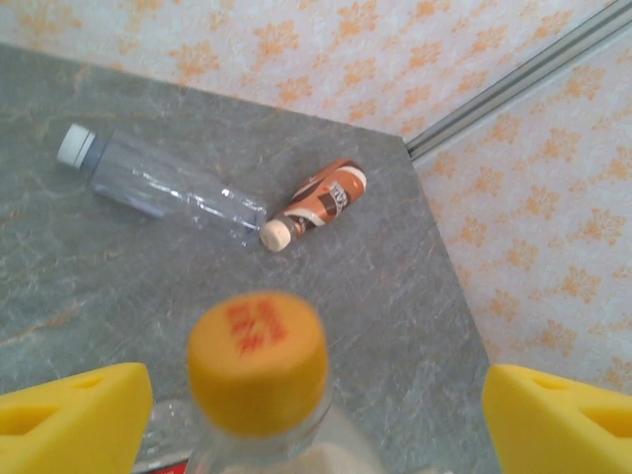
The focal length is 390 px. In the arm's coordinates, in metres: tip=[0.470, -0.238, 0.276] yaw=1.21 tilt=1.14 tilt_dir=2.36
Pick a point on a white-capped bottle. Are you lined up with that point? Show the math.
White-capped bottle: pixel (163, 182)
Going straight down, the gripper lands at: (73, 434)
Gap right in the picture ~ 0.006 m
Gap up in the picture ~ 0.191 m
Picture right, in the arm's axes = (cos(yaw), sin(yaw)) = (cos(1.21), sin(1.21)) = (0.353, 0.936)
Picture up, in the arm's axes = (-sin(yaw), cos(yaw)) = (-0.936, 0.353)
Move = gap right * picture right + gap up * picture up = 0.006 * (0.353, 0.936) + 0.191 * (-0.936, 0.353) = (-0.177, 0.073) m
New position = tip + move = (0.470, -0.238) + (-0.177, 0.073) = (0.293, -0.165) m
Length of the move = sqrt((-0.177)**2 + 0.073**2) = 0.191 m
Lined up (within 0.02 m)? 0.191 >= 0.02, so no
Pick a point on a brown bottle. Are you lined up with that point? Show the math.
Brown bottle: pixel (321, 202)
Going straight down, the gripper lands at: (73, 434)
Gap right in the picture ~ 0.180 m
Gap up in the picture ~ 0.245 m
Picture right, in the arm's axes = (cos(yaw), sin(yaw)) = (cos(1.21), sin(1.21)) = (0.353, 0.936)
Picture up, in the arm's axes = (-sin(yaw), cos(yaw)) = (-0.936, 0.353)
Move = gap right * picture right + gap up * picture up = 0.180 * (0.353, 0.936) + 0.245 * (-0.936, 0.353) = (-0.166, 0.255) m
New position = tip + move = (0.470, -0.238) + (-0.166, 0.255) = (0.304, 0.017) m
Length of the move = sqrt((-0.166)**2 + 0.255**2) = 0.304 m
Lined up (within 0.02 m)? 0.304 >= 0.02, so no
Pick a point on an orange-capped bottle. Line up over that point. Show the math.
Orange-capped bottle: pixel (259, 360)
Going straight down, the gripper lands at: (73, 434)
Gap right in the picture ~ -0.023 m (measured parallel to the ground, though from here the point appears right of the landing spot)
Gap up in the picture ~ 0.000 m
Picture right, in the arm's axes = (cos(yaw), sin(yaw)) = (cos(1.21), sin(1.21)) = (0.353, 0.936)
Picture up, in the arm's axes = (-sin(yaw), cos(yaw)) = (-0.936, 0.353)
Move = gap right * picture right + gap up * picture up = -0.023 * (0.353, 0.936) + 0.000 * (-0.936, 0.353) = (-0.008, -0.022) m
New position = tip + move = (0.470, -0.238) + (-0.008, -0.022) = (0.462, -0.260) m
Length of the move = sqrt((-0.008)**2 + (-0.022)**2) = 0.023 m
Lined up before moving (within 0.02 m)? 0.023 >= 0.02, so no
